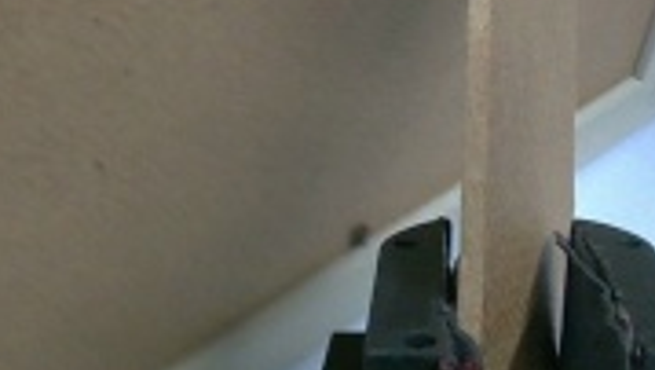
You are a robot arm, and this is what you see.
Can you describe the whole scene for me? Two dark gripper fingers sit on either side of a tan, wood-like strip. Behind it is a broad brownish surface with a few dark spots and a pale edge running diagonally. A bright bluish-white area shows at the right, and the image is fairly blurry.
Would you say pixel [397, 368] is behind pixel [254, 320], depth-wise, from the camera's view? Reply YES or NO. NO
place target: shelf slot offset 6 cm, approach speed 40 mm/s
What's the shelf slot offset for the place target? The shelf slot offset is 6 cm.
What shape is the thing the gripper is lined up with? Long, straight and flat-sided
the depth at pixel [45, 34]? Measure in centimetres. 11.9
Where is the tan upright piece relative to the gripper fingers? The tan upright piece is between the two gripper fingers.
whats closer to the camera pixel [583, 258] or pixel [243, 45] pixel [583, 258]
